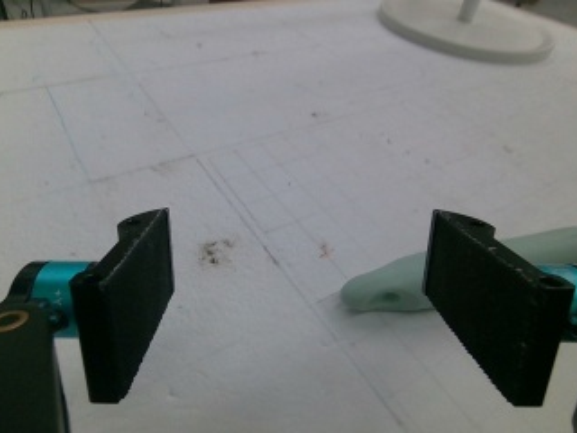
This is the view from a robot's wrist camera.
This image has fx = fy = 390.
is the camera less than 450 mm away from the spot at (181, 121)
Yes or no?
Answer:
Yes.
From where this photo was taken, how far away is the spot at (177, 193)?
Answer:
It's 215 mm away.
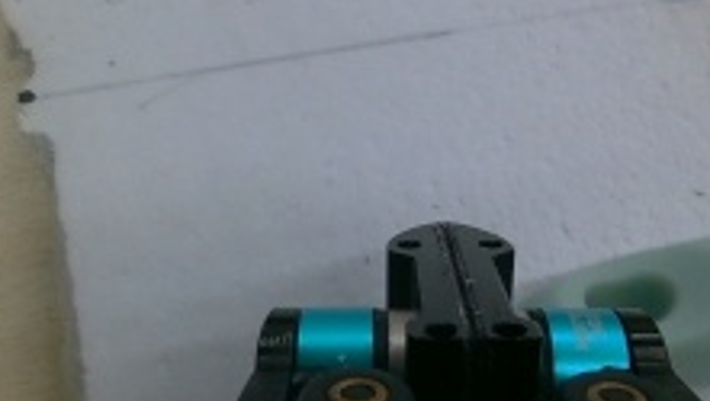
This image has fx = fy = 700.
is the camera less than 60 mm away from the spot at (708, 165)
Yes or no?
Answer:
No.
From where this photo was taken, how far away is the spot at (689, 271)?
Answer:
It's 97 mm away.
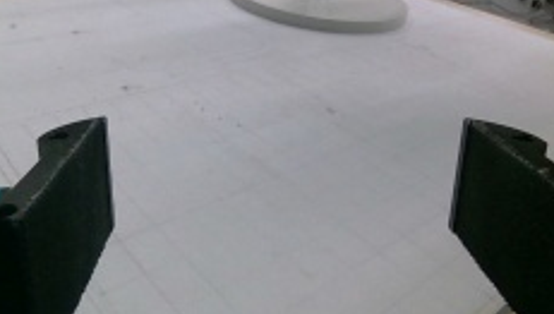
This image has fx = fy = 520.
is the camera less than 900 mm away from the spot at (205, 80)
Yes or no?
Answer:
Yes.
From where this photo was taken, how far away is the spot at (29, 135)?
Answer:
It's 288 mm away.
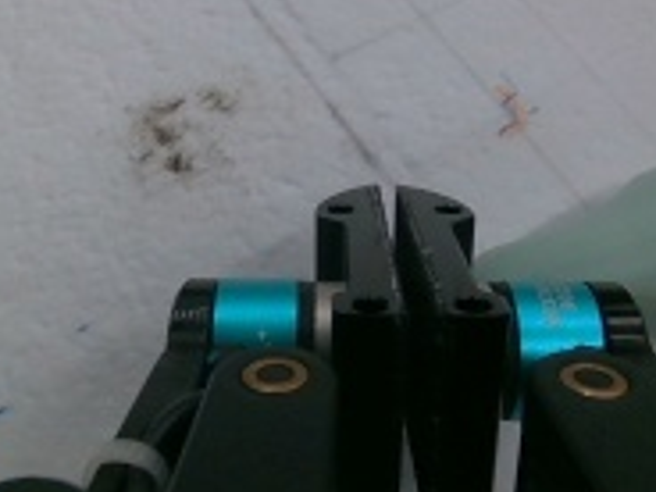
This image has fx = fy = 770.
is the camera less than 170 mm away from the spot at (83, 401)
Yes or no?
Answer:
Yes.
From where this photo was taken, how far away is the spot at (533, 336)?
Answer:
It's 78 mm away.
